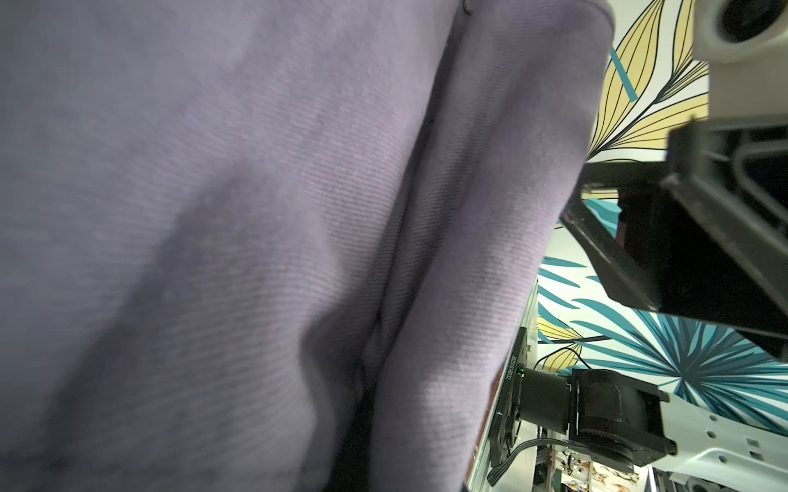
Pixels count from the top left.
Q1. What lateral offset separates the fabric at (173, 158) from the gripper's fingertips?
(a) right 3.7 centimetres (b) left 3.7 centimetres
A1. b

